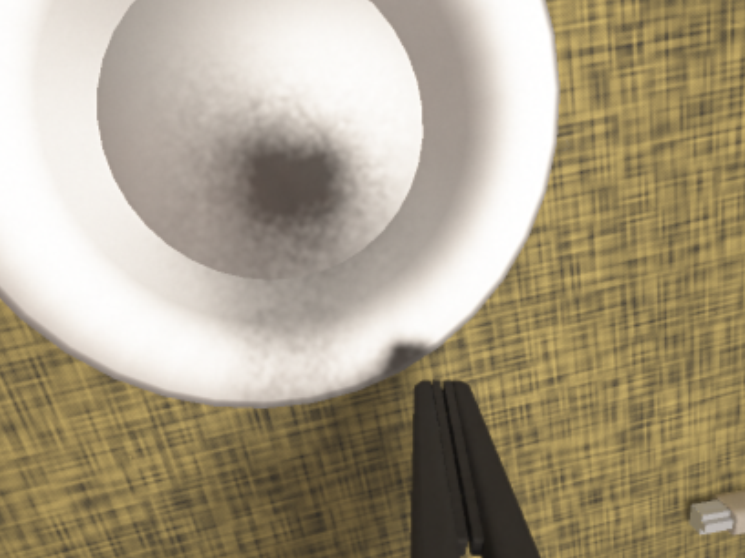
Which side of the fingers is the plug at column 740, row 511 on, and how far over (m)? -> right by 0.160
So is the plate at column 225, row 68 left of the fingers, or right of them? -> left
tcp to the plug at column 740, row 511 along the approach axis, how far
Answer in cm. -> 3.3
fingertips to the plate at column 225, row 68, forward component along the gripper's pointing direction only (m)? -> 0.069
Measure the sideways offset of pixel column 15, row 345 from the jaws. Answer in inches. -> left by 6.0
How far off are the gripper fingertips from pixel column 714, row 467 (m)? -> 0.197
